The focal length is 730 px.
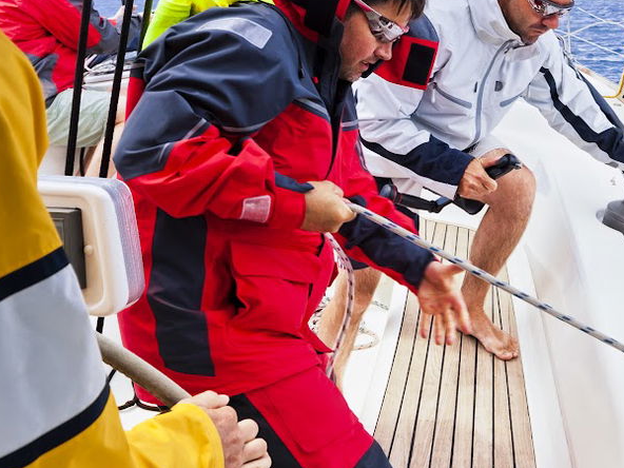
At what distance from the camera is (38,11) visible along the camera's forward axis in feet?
8.67

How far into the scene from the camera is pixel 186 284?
145 centimetres

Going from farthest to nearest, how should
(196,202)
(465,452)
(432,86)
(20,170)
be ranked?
(432,86) > (465,452) > (196,202) > (20,170)

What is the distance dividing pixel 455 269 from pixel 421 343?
0.84 metres

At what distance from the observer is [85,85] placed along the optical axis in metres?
2.91

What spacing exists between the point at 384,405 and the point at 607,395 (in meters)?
0.82

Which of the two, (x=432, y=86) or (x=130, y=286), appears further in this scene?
(x=432, y=86)

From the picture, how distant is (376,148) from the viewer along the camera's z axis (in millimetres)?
2500

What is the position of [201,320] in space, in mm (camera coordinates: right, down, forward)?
(-186, 153, 1435)

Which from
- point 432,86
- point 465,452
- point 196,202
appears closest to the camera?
point 196,202

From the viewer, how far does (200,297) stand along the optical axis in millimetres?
1452

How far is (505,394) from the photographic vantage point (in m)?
2.22

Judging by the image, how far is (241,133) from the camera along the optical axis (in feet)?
4.69

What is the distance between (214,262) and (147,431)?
655mm

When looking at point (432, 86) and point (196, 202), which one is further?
point (432, 86)

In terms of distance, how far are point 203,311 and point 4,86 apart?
0.92 meters

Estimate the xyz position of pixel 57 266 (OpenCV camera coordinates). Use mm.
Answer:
(-174, 20, 576)

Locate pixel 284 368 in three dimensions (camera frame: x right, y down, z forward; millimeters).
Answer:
(-39, 252, 1476)

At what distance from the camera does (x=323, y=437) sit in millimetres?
1442

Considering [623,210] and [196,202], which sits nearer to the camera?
[196,202]

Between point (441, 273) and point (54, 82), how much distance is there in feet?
5.59

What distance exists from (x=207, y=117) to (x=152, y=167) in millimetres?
139

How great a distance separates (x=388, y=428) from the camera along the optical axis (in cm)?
210
